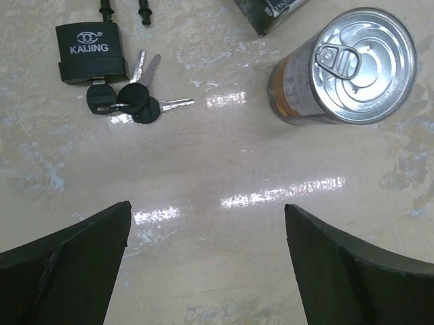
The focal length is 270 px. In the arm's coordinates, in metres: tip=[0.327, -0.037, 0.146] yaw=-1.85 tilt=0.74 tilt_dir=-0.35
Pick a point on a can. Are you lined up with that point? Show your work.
Can: at (346, 68)
Where the gripper would land if lowered straight down: (203, 174)
Error right in the picture ~ 0.092 m
Error up in the picture ~ 0.086 m
Picture right, in the arm's axes = (cos(yaw), sin(yaw)) = (cos(-1.85), sin(-1.85)) = (-0.276, -0.961)
Picture up, in the arm's axes = (-sin(yaw), cos(yaw)) = (0.961, -0.276)
Move = error right * picture right + error up * picture up = 0.092 * (-0.276, -0.961) + 0.086 * (0.961, -0.276) = (0.057, -0.112) m
Target = tip + move = (0.327, -0.037) + (0.057, -0.112) = (0.384, -0.149) m
Length of the move = sqrt(0.057**2 + (-0.112)**2) = 0.126 m
Lined up (within 0.02 m)? 0.126 >= 0.02, so no
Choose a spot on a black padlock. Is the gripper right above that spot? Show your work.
Black padlock: at (91, 53)
Where the gripper would land if lowered straight down: (203, 174)
Error right in the picture ~ -0.098 m
Error up in the picture ~ 0.110 m
Picture right, in the arm's axes = (cos(yaw), sin(yaw)) = (cos(-1.85), sin(-1.85)) = (-0.276, -0.961)
Picture up, in the arm's axes = (-sin(yaw), cos(yaw)) = (0.961, -0.276)
Move = error right * picture right + error up * picture up = -0.098 * (-0.276, -0.961) + 0.110 * (0.961, -0.276) = (0.133, 0.064) m
Target = tip + move = (0.327, -0.037) + (0.133, 0.064) = (0.460, 0.027) m
Length of the move = sqrt(0.133**2 + 0.064**2) = 0.148 m
Lined up (within 0.02 m)? 0.148 >= 0.02, so no
